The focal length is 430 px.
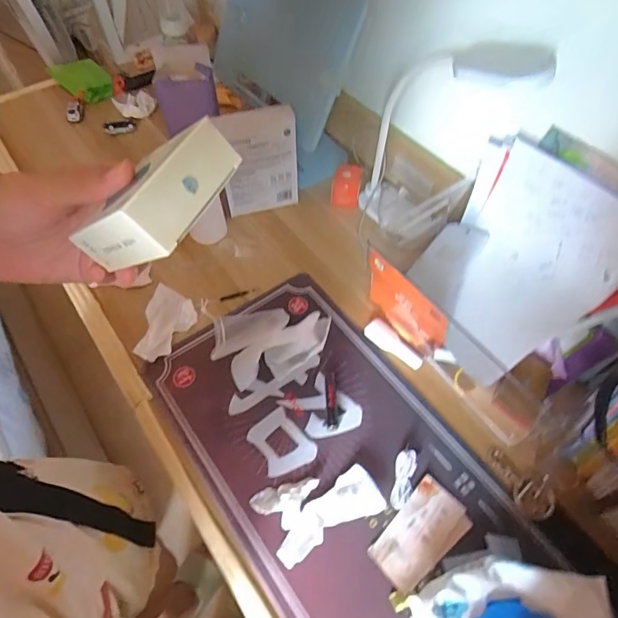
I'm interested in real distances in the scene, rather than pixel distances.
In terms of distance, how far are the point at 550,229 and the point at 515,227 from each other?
0.047m

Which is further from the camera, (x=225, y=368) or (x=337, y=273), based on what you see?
(x=337, y=273)

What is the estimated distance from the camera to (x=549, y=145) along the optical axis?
530 mm

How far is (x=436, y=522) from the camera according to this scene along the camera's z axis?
1.650 ft

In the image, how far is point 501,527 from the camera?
0.494 metres

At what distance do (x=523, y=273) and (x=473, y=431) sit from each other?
22.4cm

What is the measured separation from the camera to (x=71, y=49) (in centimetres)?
122.0

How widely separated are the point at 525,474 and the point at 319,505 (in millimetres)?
256

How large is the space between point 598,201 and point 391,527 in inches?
17.89

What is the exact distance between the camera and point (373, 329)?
0.636m

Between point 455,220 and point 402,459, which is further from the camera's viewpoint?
point 455,220

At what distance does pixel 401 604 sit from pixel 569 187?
20.32 inches

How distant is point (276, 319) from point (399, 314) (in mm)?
183

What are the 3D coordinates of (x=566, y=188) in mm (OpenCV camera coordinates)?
(316, -148, 525)

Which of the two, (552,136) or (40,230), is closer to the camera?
(40,230)

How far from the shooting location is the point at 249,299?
2.215 feet

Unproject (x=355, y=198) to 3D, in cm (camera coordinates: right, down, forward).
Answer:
(8.2, -19.5, 75.8)

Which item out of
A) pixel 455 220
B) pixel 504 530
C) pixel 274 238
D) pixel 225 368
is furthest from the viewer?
pixel 274 238

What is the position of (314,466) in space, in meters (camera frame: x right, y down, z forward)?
(0.007, 0.200, 0.542)

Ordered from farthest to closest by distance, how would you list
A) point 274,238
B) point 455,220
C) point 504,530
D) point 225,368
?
point 274,238, point 455,220, point 225,368, point 504,530

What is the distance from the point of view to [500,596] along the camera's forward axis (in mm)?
438

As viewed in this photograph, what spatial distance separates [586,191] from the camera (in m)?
0.510

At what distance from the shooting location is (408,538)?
49.5 centimetres
